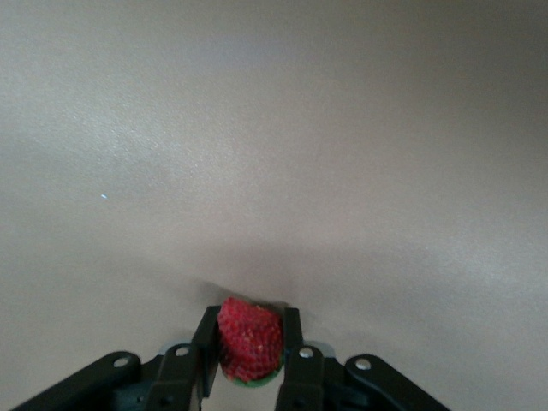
> check: width of the strawberry < 2 inches?
(1) Yes (2) No
1
> I want to know how far the strawberry is from the camera.
(1) 5 inches (2) 4 inches (3) 11 inches (4) 7 inches
1
